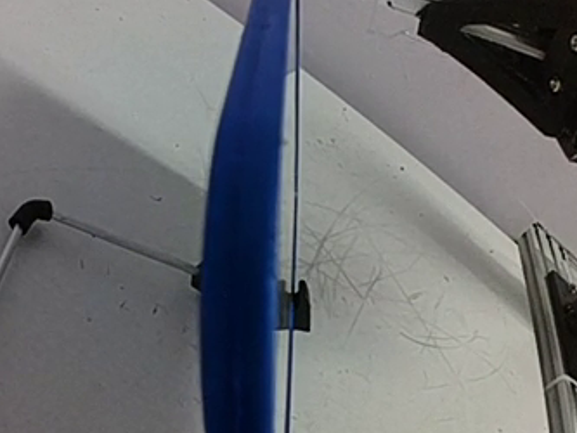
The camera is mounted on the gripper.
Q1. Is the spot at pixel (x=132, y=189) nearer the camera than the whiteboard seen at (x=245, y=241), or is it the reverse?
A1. The whiteboard seen at (x=245, y=241).

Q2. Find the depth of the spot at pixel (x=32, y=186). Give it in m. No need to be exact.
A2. 0.31 meters.

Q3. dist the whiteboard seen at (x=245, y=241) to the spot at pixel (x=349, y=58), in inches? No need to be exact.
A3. 28 inches.

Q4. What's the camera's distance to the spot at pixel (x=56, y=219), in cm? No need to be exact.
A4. 30 centimeters.

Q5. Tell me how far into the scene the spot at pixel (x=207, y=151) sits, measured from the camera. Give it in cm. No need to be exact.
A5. 44 centimeters.

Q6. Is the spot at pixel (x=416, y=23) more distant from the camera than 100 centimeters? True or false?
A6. False.

